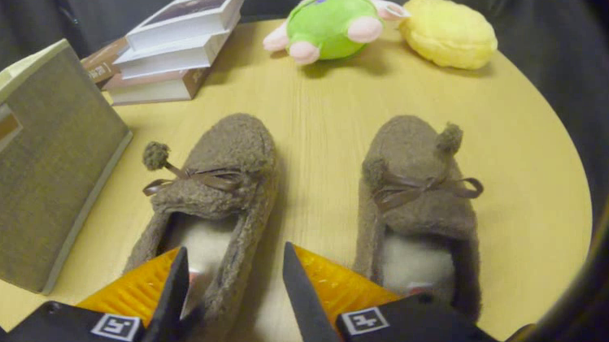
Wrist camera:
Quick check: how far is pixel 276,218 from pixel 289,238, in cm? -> 2.3 centimeters.
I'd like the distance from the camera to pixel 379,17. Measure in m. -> 0.295 meters.
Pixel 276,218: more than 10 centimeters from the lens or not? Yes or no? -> Yes.
